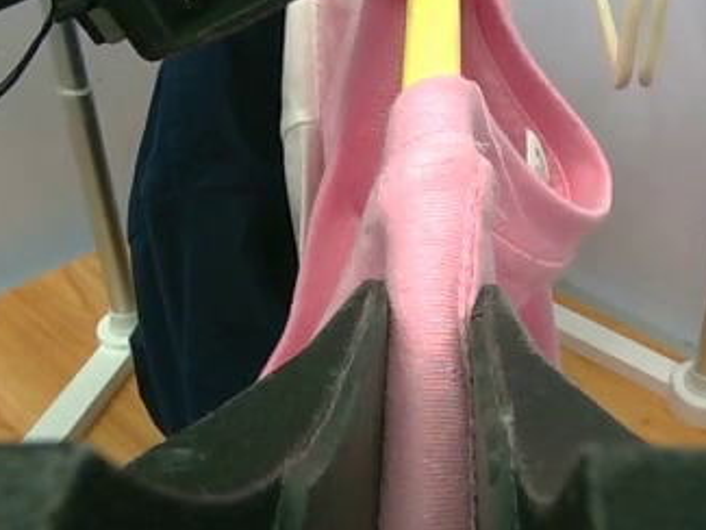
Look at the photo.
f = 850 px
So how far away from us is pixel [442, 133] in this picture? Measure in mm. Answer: I'd estimate 146 millimeters.
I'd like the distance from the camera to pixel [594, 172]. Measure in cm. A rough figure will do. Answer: Its depth is about 23 centimeters.
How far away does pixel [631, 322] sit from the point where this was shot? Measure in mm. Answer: The camera is 828 millimeters from pixel [631, 322].
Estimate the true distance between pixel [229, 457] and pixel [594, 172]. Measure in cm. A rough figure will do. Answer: Best guess: 17 centimeters.
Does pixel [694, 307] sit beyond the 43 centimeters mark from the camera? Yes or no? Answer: yes
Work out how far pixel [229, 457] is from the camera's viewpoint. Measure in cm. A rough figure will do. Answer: Somewhere near 8 centimeters.
